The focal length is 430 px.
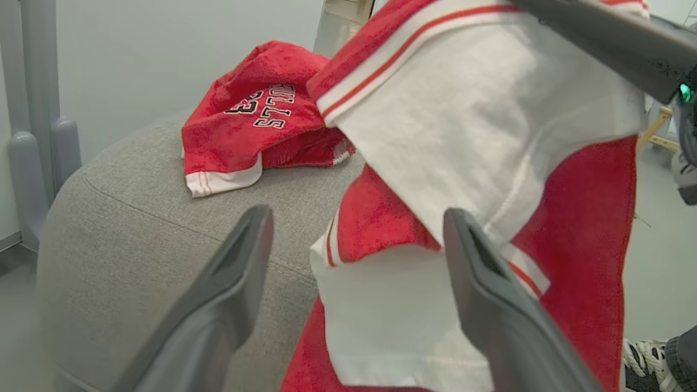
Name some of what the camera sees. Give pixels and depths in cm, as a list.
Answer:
- held garment (484, 116): 18.5 cm

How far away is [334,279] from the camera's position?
0.227m

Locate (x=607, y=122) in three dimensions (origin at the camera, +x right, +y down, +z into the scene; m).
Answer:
(0.109, -0.031, 0.177)

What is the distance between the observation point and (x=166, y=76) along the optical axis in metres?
0.809

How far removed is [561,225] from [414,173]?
0.254 ft

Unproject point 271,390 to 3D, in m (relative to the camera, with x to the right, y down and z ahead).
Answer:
(-0.060, 0.154, 0.334)

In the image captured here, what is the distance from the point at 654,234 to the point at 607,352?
158.9cm

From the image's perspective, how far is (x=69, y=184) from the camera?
384 millimetres

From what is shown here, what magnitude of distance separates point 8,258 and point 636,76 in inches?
33.27

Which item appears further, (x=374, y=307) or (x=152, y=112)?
(x=152, y=112)

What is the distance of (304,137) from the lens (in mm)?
402

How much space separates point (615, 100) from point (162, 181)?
0.339m

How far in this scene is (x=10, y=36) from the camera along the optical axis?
1.664 ft

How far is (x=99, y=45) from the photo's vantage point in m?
0.641

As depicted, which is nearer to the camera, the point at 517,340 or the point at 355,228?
the point at 517,340

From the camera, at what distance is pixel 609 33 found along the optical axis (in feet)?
0.530

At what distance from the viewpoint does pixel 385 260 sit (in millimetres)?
218

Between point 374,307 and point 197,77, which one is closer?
point 374,307
